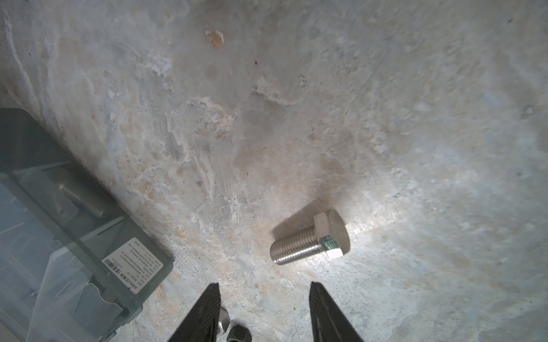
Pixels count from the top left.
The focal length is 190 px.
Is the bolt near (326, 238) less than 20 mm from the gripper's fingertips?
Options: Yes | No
No
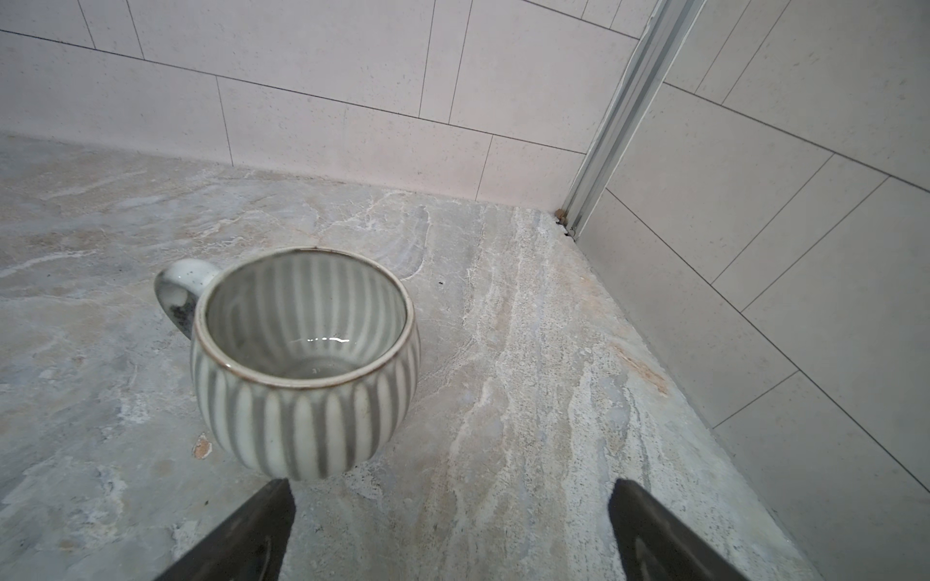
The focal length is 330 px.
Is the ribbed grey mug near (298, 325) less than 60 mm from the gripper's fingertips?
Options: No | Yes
No
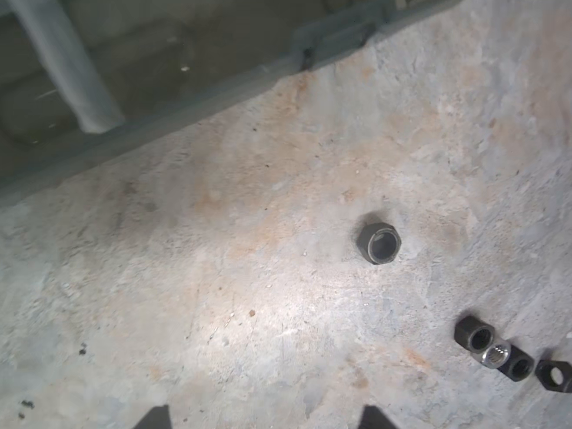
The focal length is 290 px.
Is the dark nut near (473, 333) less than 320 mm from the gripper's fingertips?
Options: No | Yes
Yes
